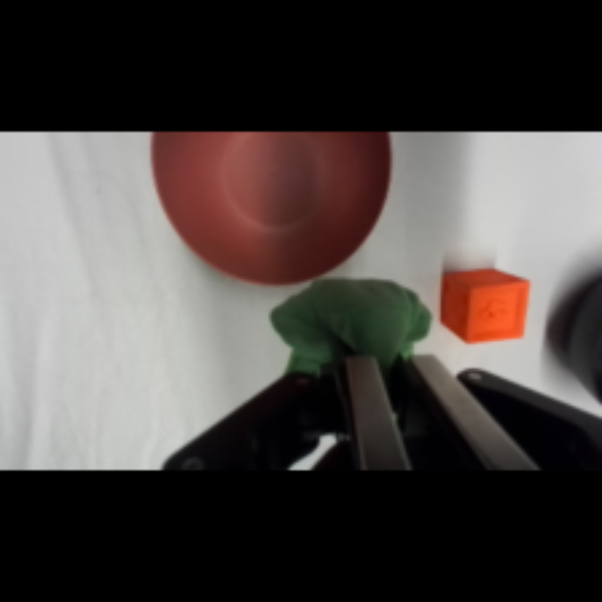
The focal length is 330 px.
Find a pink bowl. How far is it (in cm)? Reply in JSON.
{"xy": [272, 200], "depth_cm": 29.7}
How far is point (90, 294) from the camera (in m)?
0.31
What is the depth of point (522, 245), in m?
0.33
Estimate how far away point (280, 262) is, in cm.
28.3
